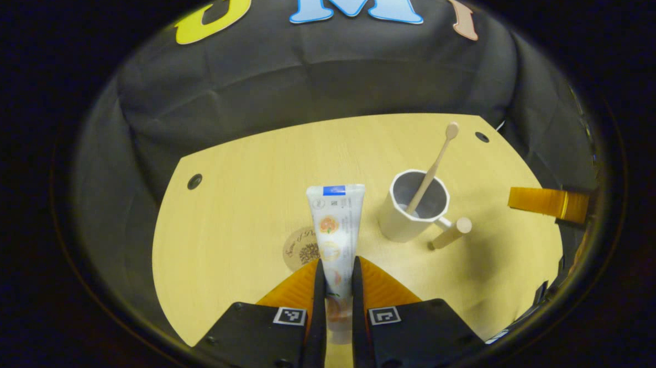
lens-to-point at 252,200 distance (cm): 34.5
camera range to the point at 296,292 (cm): 8.9
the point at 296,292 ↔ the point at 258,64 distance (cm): 56.3
